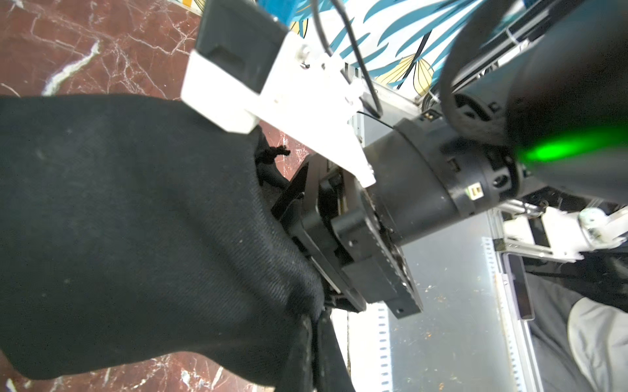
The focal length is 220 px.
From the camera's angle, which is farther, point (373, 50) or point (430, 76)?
point (430, 76)

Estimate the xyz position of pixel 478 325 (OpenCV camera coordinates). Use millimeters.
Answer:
(358, 266, 478)

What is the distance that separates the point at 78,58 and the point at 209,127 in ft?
1.152

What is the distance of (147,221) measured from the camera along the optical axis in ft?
0.283

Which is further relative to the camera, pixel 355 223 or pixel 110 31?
pixel 110 31

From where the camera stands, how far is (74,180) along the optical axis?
0.265 ft

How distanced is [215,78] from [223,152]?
0.027 metres

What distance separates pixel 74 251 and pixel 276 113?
0.087 metres

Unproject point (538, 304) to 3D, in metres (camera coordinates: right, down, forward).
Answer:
(0.832, 0.378, 0.812)

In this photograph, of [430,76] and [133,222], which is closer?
[133,222]

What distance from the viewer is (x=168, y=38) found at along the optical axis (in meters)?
0.349

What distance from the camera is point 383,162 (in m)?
0.113

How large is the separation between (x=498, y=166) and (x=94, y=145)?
6.45 inches

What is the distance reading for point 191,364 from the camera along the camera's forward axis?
0.253 m

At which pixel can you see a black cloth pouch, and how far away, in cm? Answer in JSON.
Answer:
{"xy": [136, 220], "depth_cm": 8.5}

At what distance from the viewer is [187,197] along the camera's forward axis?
8.5 centimetres

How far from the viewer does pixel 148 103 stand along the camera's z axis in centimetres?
9.4

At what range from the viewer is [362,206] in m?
0.086
